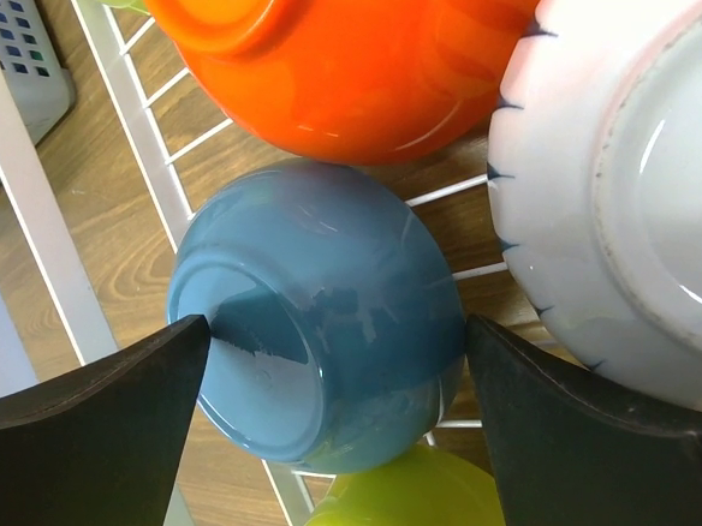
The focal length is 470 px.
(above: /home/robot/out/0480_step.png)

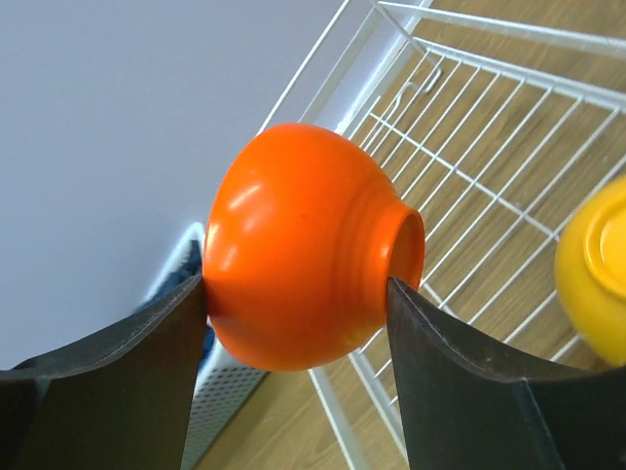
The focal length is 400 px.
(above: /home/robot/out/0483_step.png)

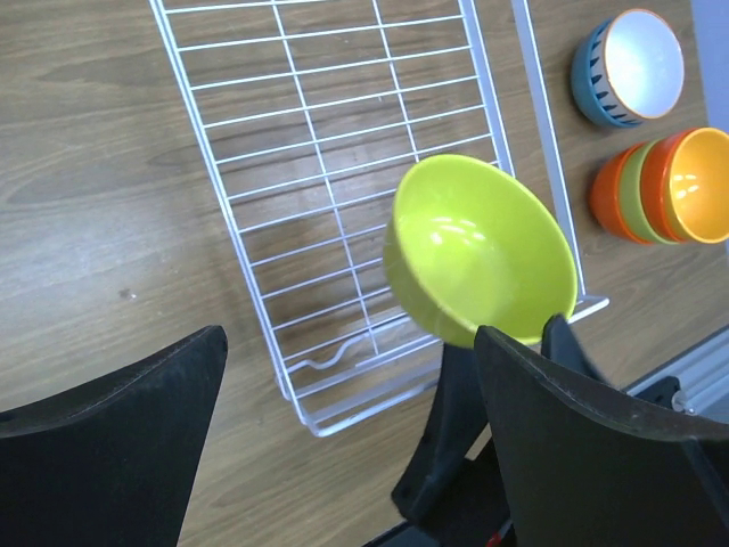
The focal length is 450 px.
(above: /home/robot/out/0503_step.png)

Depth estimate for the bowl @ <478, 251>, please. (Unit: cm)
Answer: The distance between the lens and the bowl @ <478, 251> is 27.7 centimeters.
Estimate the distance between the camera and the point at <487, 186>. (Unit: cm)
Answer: Along the camera's viewing axis, the point at <487, 186> is 26.4 centimeters out.
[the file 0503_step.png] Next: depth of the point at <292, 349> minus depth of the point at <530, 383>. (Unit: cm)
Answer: From the viewpoint, the point at <292, 349> is farther than the point at <530, 383> by approximately 29.9 centimeters.
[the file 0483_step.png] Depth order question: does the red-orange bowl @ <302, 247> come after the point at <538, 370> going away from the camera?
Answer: Yep.
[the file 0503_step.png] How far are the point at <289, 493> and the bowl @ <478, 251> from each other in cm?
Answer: The distance separating the point at <289, 493> and the bowl @ <478, 251> is roughly 28.5 centimeters.
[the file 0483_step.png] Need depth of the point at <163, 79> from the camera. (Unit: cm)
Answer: The point at <163, 79> sits 49.8 centimeters from the camera.
